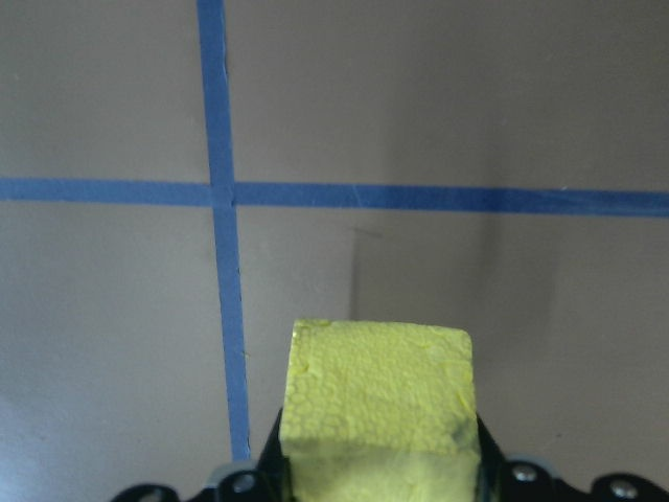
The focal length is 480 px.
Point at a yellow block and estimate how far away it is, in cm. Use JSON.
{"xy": [379, 417], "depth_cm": 13.0}
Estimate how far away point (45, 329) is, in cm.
22.5
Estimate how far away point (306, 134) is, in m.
0.18
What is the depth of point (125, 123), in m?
0.18
